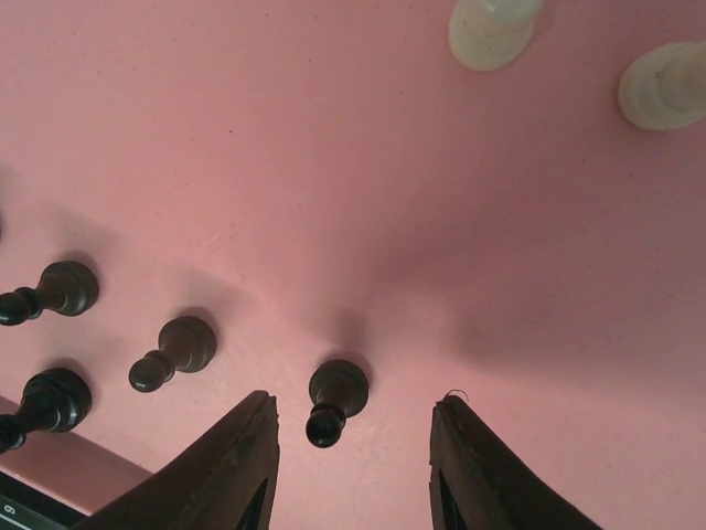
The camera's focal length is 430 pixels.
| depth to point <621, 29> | 8.6 cm |
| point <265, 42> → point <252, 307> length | 6.5 cm |
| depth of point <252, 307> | 11.5 cm |
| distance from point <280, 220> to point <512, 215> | 5.5 cm |
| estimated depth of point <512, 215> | 9.9 cm |
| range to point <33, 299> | 10.6 cm |
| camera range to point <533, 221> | 9.8 cm |
